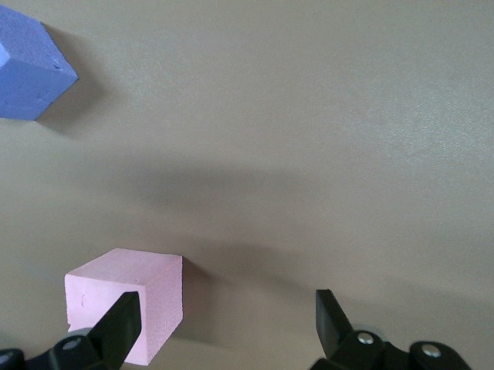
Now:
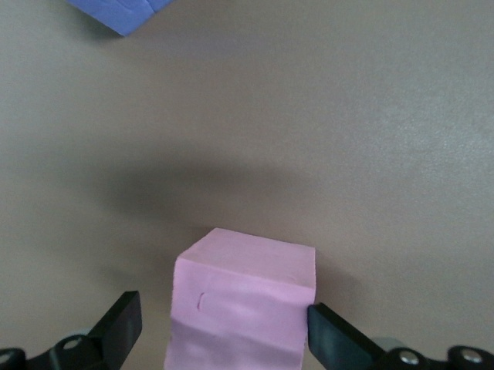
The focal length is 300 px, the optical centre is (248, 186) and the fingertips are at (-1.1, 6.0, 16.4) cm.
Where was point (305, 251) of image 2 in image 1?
[171, 259]
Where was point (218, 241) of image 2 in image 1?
[107, 259]
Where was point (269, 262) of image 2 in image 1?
[132, 271]
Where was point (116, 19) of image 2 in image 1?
[20, 114]
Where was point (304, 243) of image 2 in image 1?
[176, 253]
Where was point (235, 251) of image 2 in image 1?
[114, 265]
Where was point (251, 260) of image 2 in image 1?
[120, 270]
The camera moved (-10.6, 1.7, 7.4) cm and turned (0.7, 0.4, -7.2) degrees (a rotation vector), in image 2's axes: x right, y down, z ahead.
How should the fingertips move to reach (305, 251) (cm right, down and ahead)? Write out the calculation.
In image 1: (171, 259)
Lens distortion: small
With the camera's turn undone = (171, 259) rotated by (-0.7, -0.4, 7.2) degrees = (160, 253)
Shift in x = 160 - 305 = -145 px
Pixels from centre = 160 - 248 = -88 px
Depth = (focal length * move right - pixels from centre * move ahead) / shift = (300 * (-10.6) - (-88) * 7.4) / (-145) = (-3180 - (-651.2)) / (-145) = -2528.8 / (-145) = 17.4 cm
Right of the camera = (x - centre x) * depth / focal length = (305 - 248) * 17.4 / 300 = 3.3 cm
Down from the camera = (y - centre y) * depth / focal length = (251 - 186) * 17.4 / 300 = 3.8 cm
Offset = (right, down, depth) - fingertips = (3.3, 3.8, 17.4) - (-1.1, 6.0, 16.4) = (4.4, -2.2, 1.0) cm
Between the fingers? no
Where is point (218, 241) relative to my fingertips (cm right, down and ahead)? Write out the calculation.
In image 1: (107, 259)
Lens distortion: small
With the camera's turn undone = (107, 259) rotated by (-0.7, -0.4, 7.2) degrees = (96, 245)
Shift in x = 96 - 218 = -122 px
Pixels from centre = 96 - 248 = -152 px
Depth = (focal length * move right - pixels from centre * move ahead) / shift = (300 * (-10.6) - (-152) * 7.4) / (-122) = (-3180 - (-1124.8)) / (-122) = -2055.2 / (-122) = 16.8 cm
Right of the camera = (x - centre x) * depth / focal length = (218 - 248) * 16.8 / 300 = -1.7 cm
Down from the camera = (y - centre y) * depth / focal length = (241 - 186) * 16.8 / 300 = 3.1 cm
Offset = (right, down, depth) - fingertips = (-1.7, 3.1, 16.8) - (-1.1, 6.0, 16.4) = (-0.6, -2.9, 0.4) cm
Between the fingers? no
